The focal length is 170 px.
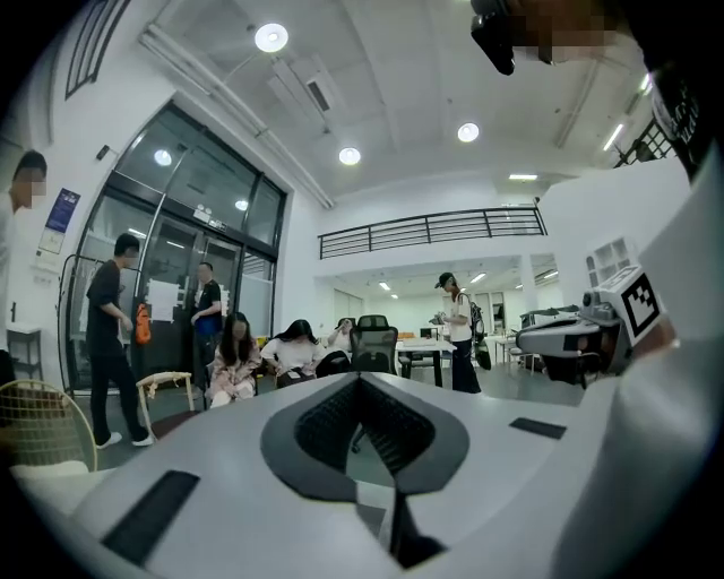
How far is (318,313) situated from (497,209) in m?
5.320

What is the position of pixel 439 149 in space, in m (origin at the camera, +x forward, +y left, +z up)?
(3.523, -2.153, 3.728)

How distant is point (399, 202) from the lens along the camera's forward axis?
166.64 inches

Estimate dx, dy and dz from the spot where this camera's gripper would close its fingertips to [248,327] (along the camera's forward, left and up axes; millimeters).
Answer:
(1184, 946, -268)

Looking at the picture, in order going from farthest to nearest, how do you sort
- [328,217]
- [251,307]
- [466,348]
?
[328,217] → [251,307] → [466,348]

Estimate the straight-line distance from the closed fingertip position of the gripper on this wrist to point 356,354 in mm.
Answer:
1651

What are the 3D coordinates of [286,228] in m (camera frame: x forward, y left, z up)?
(3.683, 1.666, 1.422)

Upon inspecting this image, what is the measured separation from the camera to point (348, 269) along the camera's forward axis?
4273 mm

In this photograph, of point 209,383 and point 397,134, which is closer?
point 209,383

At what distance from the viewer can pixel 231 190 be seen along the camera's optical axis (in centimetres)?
259.1

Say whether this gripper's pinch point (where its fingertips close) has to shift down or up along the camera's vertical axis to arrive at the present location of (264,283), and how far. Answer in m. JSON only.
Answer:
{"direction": "up", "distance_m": 0.192}

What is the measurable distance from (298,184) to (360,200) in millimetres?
1806

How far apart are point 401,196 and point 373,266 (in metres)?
2.170

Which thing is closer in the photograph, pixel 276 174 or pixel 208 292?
pixel 208 292

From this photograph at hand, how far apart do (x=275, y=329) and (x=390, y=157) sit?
5.212m

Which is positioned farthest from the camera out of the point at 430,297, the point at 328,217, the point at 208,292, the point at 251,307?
the point at 430,297

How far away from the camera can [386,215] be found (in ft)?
14.013

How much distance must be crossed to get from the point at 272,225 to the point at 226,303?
6.994 ft

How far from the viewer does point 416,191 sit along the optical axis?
13.580 ft

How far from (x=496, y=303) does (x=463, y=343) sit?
658.2 cm

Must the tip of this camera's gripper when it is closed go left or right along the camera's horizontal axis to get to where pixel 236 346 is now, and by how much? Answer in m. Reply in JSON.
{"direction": "left", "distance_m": 1.028}

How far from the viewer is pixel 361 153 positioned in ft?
12.695

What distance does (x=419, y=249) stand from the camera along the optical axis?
12.376 ft

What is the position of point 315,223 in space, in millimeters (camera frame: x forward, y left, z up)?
(4678, 1253, 1932)

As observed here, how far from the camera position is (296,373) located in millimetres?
1332

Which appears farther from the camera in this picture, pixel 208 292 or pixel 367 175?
pixel 367 175

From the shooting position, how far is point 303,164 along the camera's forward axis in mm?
3925
